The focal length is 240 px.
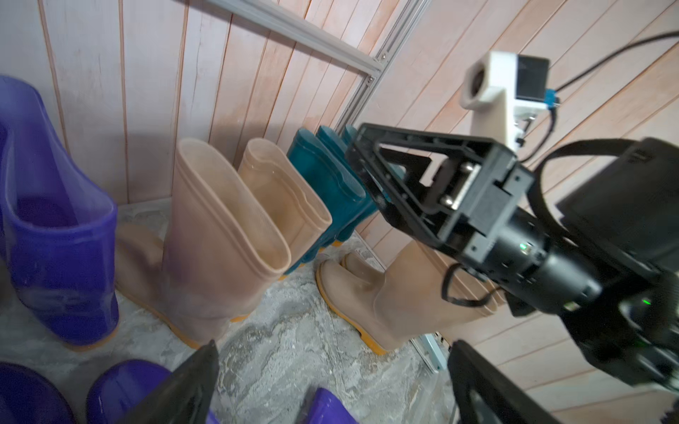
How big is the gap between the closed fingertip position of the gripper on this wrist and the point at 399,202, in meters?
0.085

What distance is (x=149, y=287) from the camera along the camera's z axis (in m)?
0.352

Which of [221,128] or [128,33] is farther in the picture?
[221,128]

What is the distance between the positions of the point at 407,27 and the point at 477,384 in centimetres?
72.4

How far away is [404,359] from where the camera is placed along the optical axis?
560mm

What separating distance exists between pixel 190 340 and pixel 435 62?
0.753m

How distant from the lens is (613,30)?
1.405 ft

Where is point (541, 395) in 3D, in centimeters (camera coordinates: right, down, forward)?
(55.3, 44.4, 62.7)

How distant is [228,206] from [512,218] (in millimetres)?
236

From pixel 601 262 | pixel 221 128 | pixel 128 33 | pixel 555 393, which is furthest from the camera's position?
pixel 555 393

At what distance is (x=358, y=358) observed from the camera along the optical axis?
499 mm

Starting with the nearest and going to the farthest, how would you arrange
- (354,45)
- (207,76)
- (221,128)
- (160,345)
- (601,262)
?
(601,262)
(160,345)
(207,76)
(221,128)
(354,45)

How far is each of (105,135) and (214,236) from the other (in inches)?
12.01

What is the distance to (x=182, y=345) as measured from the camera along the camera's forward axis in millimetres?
362

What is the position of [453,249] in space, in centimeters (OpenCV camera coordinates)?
(7.1, 1.8, 14.0)

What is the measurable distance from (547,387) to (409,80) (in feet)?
2.742

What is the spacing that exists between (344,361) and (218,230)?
391 mm

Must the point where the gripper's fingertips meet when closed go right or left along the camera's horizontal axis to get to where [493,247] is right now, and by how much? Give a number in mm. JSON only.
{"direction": "right", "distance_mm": 102}

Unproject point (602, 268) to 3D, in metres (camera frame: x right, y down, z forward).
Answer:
(0.190, 0.034, 0.167)

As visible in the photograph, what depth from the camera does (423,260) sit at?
403mm

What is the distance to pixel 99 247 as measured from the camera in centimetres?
17.4

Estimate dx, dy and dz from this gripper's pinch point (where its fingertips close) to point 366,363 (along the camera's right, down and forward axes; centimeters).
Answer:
(6.9, 24.0, 40.8)

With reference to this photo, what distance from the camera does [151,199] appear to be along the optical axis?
19.27 inches

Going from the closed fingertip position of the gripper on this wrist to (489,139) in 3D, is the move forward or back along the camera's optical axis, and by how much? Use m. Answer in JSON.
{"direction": "forward", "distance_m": 0.036}

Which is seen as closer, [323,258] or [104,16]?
[104,16]

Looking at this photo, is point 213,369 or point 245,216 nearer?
point 213,369

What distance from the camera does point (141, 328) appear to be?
34.9 cm
